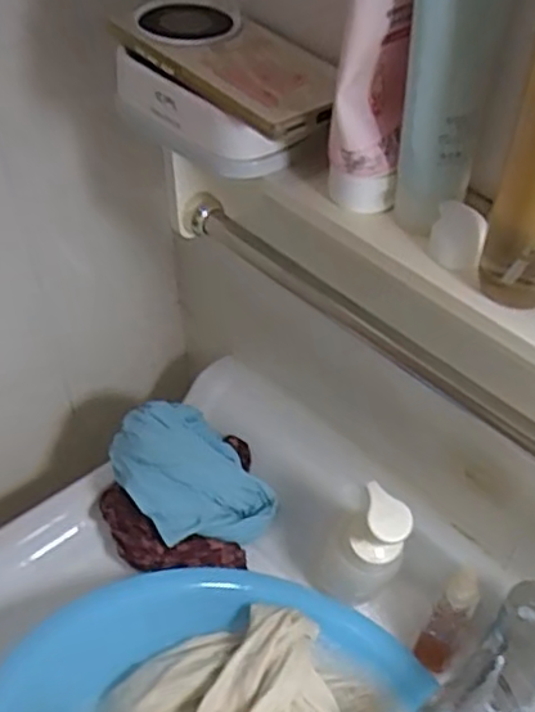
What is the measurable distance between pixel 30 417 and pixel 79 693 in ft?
1.123

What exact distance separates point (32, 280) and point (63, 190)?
0.114 metres

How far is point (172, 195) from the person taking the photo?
551 mm

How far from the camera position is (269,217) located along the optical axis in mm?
595

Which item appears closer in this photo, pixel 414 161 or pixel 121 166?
pixel 414 161

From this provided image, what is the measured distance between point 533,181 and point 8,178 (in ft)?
1.622

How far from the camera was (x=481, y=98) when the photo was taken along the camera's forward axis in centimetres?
37.8

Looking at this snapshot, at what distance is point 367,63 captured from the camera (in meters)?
0.371

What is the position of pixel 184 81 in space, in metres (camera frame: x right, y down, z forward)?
(-0.048, -0.161, 0.462)

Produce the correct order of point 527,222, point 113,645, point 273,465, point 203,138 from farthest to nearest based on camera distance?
point 273,465
point 113,645
point 203,138
point 527,222

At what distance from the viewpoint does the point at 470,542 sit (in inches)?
24.89

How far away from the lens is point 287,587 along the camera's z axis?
0.652 meters

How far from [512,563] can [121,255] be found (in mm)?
484

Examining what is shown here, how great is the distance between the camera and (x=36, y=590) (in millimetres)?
684

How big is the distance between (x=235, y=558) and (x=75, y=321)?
317mm

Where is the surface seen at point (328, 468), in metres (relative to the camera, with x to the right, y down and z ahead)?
(0.061, 0.112, 0.725)

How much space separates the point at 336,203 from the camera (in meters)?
0.429

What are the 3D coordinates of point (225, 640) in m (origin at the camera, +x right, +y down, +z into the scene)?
(-0.036, 0.246, 0.627)

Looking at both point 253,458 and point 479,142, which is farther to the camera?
point 253,458

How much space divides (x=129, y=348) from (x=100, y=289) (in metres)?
0.077

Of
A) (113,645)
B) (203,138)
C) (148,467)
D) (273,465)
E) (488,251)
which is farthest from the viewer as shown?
(273,465)

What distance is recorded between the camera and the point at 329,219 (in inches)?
17.02

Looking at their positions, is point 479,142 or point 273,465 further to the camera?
point 273,465
